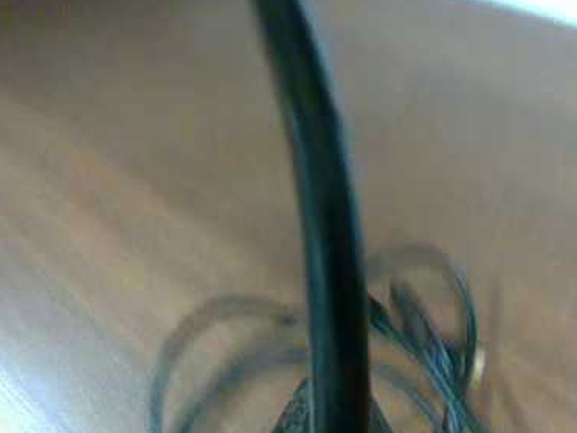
Query: Quick one: depth of the spot at (273, 309)? Report lengths in centimetres. Roughly is fine. Spell it out.
Result: thirty-five centimetres
Query: Is the spot at (118, 155) out past 100 centimetres from the camera? (yes/no)
Result: no
Query: Does the gap between the lens and the spot at (442, 426) exceed 50 centimetres? (yes/no)
Result: no
Query: Can you tell me whether the spot at (203, 408) or the spot at (194, 58) is closer to the camera?
Result: the spot at (203, 408)
Query: Let me know the depth of the spot at (73, 78). Report lengths in centimetres. Roughly is fine. Spell it out.
Result: fifty-six centimetres
